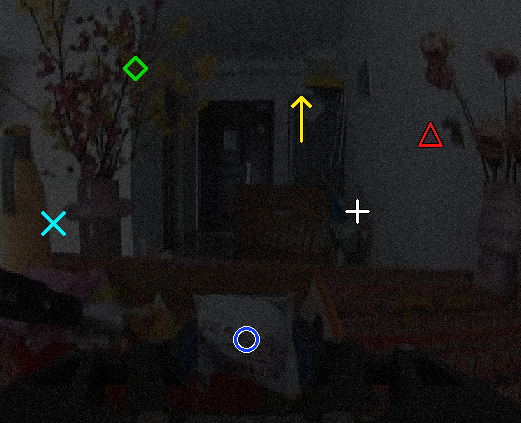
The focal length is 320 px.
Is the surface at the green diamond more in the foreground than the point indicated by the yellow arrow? Yes
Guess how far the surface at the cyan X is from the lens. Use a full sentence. The photo places the surface at the cyan X at a depth of 2688 mm.
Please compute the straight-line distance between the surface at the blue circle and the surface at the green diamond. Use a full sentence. The vector from the surface at the blue circle to the surface at the green diamond has a length of 471 mm.
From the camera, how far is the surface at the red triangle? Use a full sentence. The surface at the red triangle has a depth from the camera of 1195 mm.
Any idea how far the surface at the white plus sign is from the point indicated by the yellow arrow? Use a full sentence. The straight-line distance between the surface at the white plus sign and the point indicated by the yellow arrow is 1344 mm.
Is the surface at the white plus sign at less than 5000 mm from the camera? Yes
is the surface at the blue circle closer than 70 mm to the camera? No
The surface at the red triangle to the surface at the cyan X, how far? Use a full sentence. The real-world distance between the surface at the red triangle and the surface at the cyan X is approximately 3203 mm.
